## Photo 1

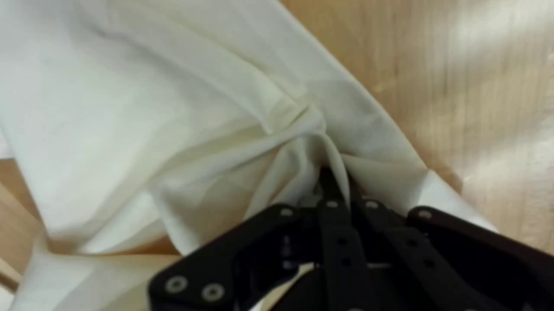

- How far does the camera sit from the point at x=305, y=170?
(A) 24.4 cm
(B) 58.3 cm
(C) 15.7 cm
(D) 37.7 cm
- (C)
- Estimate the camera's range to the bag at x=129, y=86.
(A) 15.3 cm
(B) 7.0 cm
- (A)
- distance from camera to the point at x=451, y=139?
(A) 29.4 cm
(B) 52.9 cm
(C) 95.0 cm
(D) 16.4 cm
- (D)
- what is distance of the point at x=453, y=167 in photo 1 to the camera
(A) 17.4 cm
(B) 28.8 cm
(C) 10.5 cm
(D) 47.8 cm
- (A)
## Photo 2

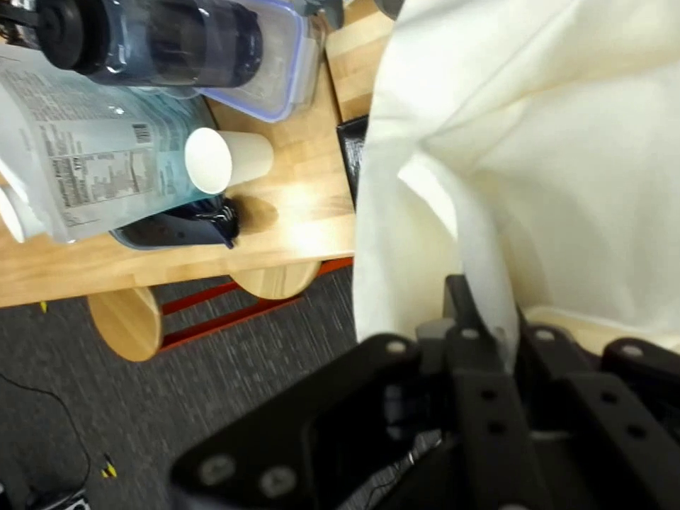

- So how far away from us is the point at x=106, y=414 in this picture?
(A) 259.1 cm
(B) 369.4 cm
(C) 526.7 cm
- (B)
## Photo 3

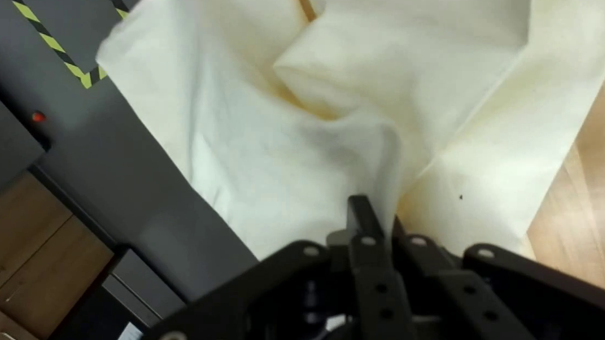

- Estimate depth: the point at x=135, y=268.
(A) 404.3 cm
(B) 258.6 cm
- (B)
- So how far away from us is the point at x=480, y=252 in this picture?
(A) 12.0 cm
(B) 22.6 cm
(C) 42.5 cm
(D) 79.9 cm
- (A)
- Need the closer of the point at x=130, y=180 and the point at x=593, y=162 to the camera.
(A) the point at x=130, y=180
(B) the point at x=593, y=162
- (B)
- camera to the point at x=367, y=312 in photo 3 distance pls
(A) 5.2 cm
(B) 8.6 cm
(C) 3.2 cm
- (B)
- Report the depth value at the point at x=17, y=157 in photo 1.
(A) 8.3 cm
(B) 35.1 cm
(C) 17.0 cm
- (C)
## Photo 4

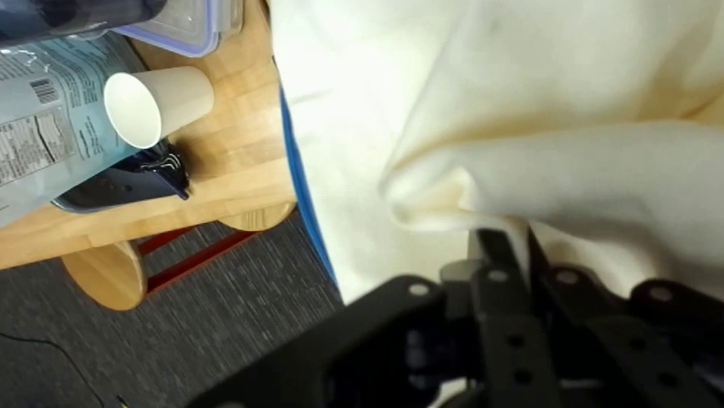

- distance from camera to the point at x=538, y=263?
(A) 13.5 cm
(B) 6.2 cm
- (A)
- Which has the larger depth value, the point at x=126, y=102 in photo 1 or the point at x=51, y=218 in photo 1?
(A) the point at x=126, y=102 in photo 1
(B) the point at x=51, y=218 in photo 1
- (B)
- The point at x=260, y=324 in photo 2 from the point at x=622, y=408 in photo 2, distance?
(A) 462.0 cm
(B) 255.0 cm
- (B)
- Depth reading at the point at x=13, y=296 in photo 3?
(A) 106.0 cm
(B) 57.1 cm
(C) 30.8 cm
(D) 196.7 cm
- (D)
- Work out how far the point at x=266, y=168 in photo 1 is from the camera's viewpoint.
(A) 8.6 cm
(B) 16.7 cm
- (B)
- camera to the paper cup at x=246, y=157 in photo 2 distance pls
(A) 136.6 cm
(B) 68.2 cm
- (B)
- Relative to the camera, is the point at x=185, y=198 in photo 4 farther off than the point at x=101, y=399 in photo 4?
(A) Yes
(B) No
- (B)
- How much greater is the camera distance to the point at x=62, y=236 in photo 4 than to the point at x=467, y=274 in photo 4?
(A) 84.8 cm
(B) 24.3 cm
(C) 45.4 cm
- (A)
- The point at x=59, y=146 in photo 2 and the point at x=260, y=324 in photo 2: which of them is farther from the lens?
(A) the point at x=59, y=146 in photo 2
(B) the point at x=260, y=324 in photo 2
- (B)
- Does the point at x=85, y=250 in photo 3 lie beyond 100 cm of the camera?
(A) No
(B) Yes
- (B)
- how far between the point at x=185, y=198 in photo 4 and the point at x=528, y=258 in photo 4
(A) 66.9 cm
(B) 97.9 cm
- (A)
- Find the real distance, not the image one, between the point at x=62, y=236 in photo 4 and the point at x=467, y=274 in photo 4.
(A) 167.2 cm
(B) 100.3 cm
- (B)
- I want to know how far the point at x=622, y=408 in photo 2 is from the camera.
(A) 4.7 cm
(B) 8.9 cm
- (B)
